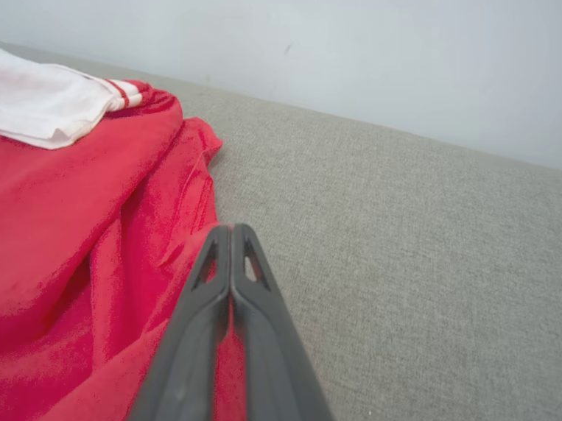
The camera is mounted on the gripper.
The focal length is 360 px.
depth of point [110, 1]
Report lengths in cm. 51.7 centimeters.
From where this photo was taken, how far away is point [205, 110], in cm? 34.4 centimeters.
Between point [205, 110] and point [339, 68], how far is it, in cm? 22.3 centimeters.
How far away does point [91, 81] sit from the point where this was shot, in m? 0.250 meters.
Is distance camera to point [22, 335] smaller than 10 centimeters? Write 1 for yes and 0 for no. 0
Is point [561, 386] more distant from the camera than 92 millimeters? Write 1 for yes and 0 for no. 1
